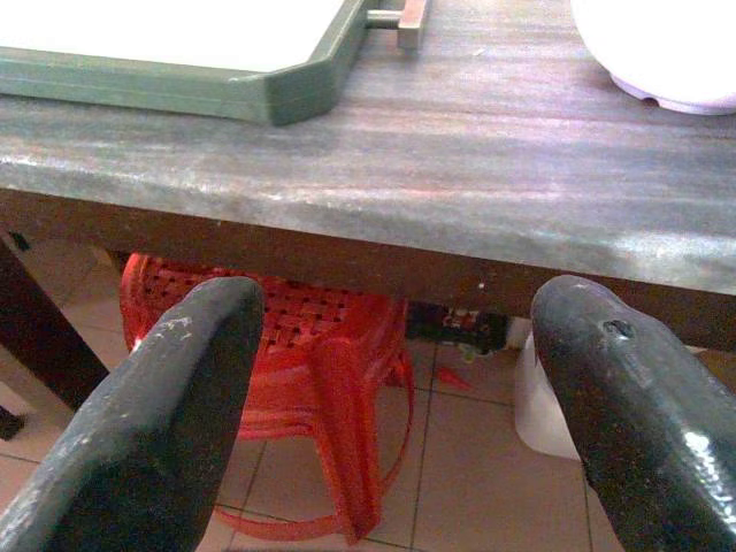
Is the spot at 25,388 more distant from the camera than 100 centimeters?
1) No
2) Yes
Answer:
1
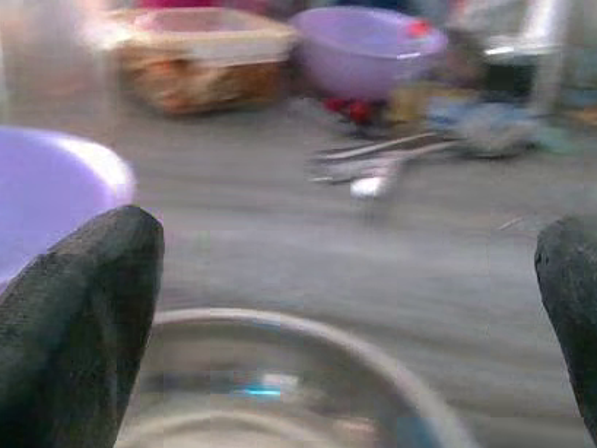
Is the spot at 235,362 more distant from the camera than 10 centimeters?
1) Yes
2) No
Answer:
1
